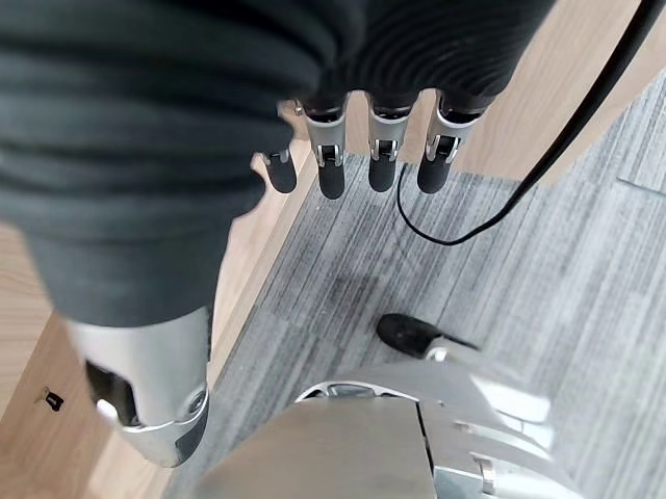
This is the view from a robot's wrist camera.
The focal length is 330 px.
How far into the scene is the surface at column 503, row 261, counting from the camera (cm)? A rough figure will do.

Somewhere near 59cm.

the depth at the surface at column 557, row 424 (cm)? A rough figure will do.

53cm or so.

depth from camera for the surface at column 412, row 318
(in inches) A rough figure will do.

I'd say 23in.

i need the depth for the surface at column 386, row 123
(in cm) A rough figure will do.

Maybe 14cm.

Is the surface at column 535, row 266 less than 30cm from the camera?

No

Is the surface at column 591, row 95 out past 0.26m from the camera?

No

